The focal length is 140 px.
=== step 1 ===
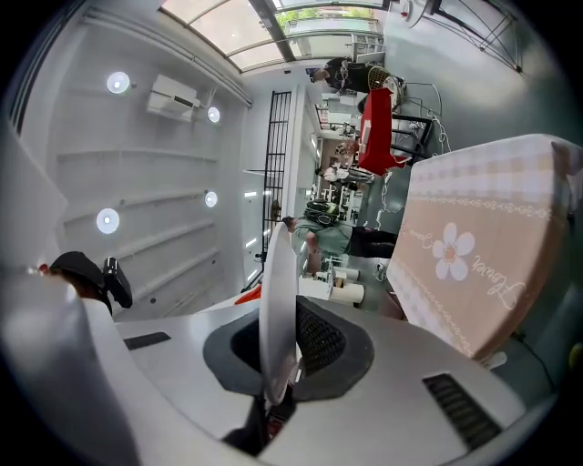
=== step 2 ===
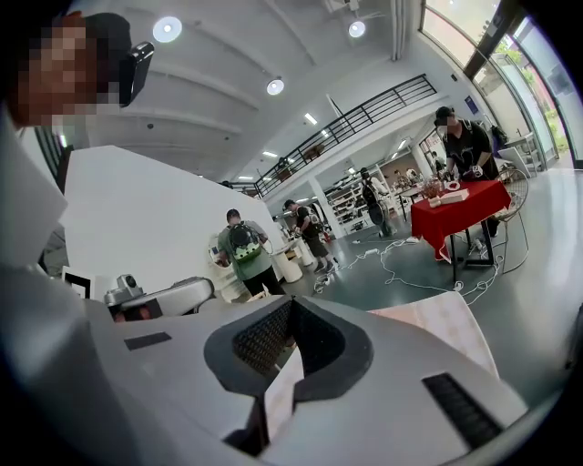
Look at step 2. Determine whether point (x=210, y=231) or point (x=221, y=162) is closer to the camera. point (x=210, y=231)
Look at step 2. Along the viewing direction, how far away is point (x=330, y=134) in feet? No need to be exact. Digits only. 15
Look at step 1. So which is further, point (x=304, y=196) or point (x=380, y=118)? point (x=304, y=196)
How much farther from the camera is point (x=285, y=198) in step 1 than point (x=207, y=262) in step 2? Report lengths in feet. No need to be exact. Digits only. 10
